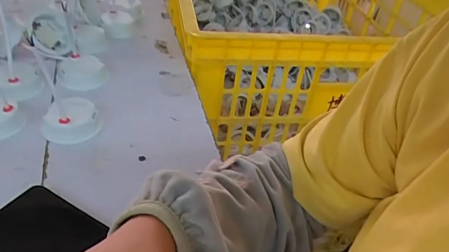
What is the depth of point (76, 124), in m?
0.453
